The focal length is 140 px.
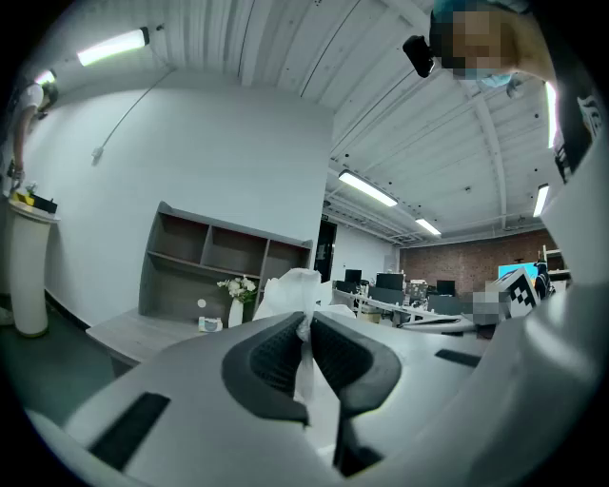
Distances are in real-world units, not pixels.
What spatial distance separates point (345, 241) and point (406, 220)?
181.7 centimetres

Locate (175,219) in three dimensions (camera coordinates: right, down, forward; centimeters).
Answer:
(-70.0, -13.3, 61.9)

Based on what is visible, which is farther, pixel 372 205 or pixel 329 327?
pixel 372 205

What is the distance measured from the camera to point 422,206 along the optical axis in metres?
2.748

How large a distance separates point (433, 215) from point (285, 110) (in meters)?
4.005

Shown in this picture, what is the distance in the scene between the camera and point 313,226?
1.012 m

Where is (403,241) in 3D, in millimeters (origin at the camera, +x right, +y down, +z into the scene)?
(3423, -89, 4398)

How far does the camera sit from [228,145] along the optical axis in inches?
31.80

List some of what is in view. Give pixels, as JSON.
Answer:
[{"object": "wrap", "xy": [290, 289]}]

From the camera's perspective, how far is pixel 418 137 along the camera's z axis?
1266 mm

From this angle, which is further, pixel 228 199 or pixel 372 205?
pixel 372 205

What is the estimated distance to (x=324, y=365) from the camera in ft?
0.276

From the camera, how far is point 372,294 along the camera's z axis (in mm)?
2667

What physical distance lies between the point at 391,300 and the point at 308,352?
2.787 metres

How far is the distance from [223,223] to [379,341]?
82.9cm

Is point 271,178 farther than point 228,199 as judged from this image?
Yes

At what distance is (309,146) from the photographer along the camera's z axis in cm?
108.1

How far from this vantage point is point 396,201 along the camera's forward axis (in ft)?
7.182
